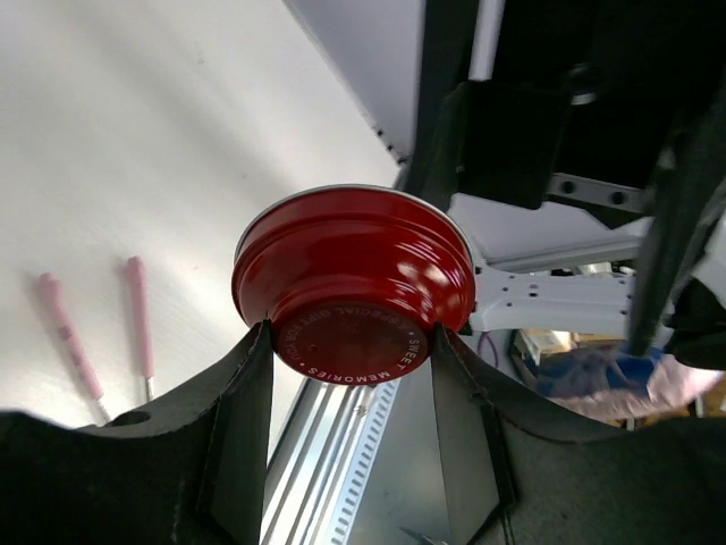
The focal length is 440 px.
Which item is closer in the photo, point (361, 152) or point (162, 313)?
point (162, 313)

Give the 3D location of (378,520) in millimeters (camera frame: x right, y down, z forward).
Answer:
(17, 307, 554)

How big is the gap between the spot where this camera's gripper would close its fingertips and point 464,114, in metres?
0.101

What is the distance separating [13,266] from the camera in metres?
0.308

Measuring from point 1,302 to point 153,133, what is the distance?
0.617ft

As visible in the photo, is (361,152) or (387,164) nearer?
(361,152)

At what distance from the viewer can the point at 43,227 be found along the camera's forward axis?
0.326 meters

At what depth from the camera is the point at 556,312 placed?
454 millimetres

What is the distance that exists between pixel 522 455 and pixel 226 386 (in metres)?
0.067

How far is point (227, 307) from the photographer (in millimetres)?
434

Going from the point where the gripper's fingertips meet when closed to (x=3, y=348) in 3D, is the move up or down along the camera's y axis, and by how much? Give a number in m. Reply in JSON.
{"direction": "down", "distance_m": 0.029}

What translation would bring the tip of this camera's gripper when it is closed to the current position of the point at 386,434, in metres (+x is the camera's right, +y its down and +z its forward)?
(0.031, 0.190, 0.438)

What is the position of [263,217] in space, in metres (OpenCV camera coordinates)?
(-0.031, -0.018, 0.136)

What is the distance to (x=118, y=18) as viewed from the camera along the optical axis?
0.390 meters

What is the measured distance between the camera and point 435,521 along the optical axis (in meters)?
0.062

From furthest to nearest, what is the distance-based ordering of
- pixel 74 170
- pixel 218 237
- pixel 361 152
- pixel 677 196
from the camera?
pixel 361 152
pixel 218 237
pixel 74 170
pixel 677 196

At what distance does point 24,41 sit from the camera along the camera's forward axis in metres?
0.334

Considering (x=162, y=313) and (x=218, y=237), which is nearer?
(x=162, y=313)

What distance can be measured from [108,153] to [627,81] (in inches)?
14.82

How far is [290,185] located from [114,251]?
21.8cm

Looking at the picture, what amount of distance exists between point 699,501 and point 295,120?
564 mm

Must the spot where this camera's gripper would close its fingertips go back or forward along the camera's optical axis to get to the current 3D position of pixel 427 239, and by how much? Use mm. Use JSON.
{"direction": "back", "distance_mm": 21}

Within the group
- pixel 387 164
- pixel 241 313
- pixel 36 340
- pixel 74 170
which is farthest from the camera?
pixel 387 164

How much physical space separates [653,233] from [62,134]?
1.313ft

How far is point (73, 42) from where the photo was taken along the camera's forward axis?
1.177ft

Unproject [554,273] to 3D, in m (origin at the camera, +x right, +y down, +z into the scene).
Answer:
(0.361, -0.007, 0.839)

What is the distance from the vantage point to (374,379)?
0.156m
